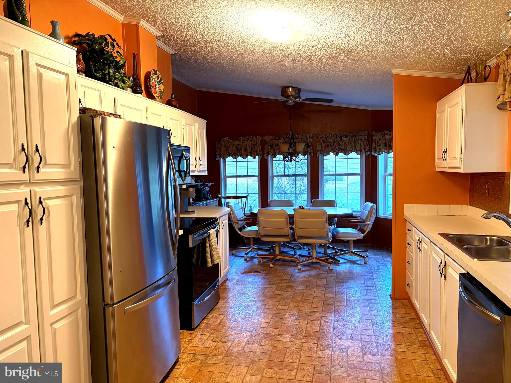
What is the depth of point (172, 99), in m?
3.984
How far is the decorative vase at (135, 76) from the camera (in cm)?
342.2
